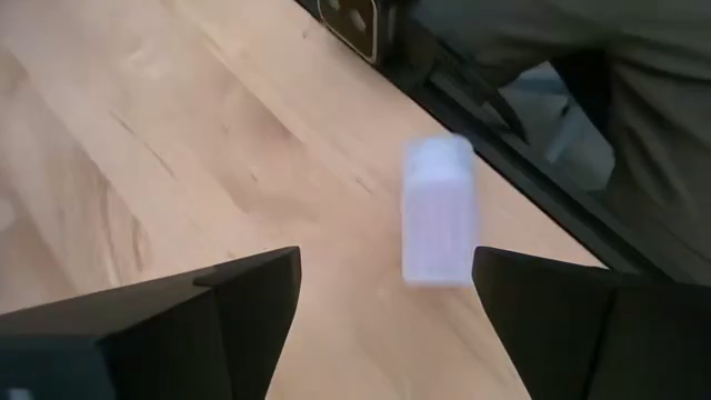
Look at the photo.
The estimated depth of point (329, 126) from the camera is 18.5cm.
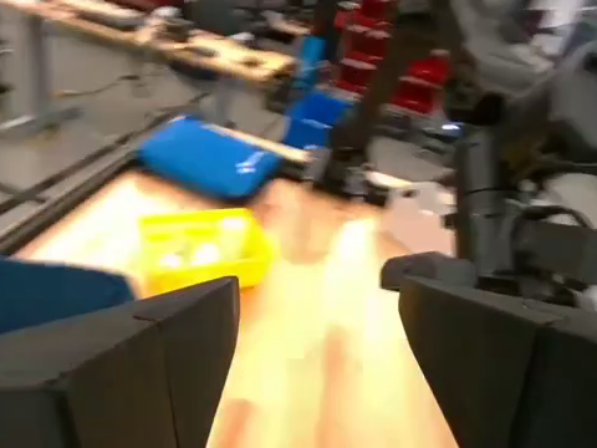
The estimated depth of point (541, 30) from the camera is 345.0cm.
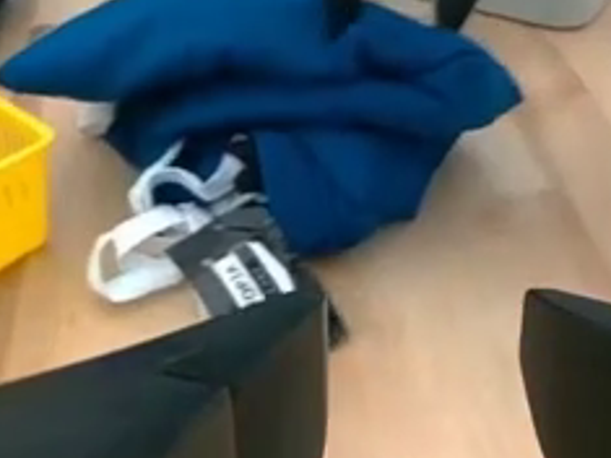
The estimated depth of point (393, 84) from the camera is 33.5cm.
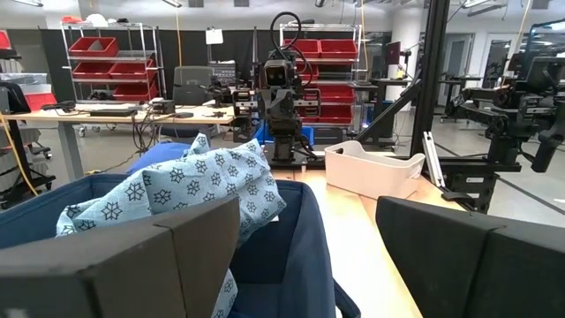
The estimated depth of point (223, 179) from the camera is 17.5cm.
